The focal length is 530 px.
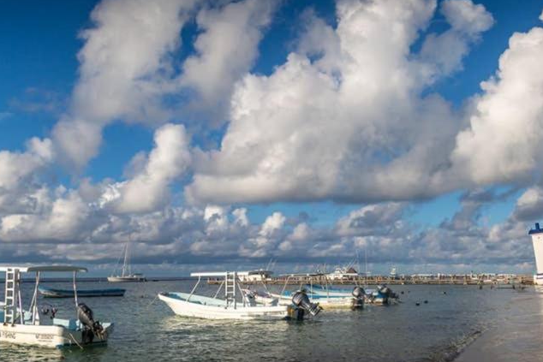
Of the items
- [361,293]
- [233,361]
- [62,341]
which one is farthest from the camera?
[361,293]

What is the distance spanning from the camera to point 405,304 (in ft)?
192

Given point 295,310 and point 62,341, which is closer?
point 62,341

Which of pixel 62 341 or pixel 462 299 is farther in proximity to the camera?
pixel 462 299

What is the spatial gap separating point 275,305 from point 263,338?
8457 millimetres

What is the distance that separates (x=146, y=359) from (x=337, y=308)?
103ft

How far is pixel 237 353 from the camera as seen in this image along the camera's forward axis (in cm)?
2167

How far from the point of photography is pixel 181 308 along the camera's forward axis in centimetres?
3910

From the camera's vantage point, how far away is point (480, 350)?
19124 millimetres

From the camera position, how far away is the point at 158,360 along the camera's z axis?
20.5 meters

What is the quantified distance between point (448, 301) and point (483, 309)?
668 inches

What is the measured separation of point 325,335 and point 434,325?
7.65 metres

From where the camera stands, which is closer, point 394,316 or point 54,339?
point 54,339

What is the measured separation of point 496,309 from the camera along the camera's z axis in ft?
142

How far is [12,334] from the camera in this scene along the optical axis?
81.1 feet

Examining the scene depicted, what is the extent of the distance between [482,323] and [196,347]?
59.1 feet

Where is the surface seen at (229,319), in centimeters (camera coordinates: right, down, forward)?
(-272, 939, 3581)

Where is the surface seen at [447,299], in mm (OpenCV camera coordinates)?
(22616, 15310, 65257)

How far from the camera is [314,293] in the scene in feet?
179

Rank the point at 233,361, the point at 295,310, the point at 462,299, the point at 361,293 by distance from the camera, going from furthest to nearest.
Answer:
1. the point at 462,299
2. the point at 361,293
3. the point at 295,310
4. the point at 233,361

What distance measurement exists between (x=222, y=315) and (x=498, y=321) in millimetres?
18115

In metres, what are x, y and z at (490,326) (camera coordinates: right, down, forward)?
(12.43, 8.28, 28.60)

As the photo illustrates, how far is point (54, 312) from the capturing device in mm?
26933
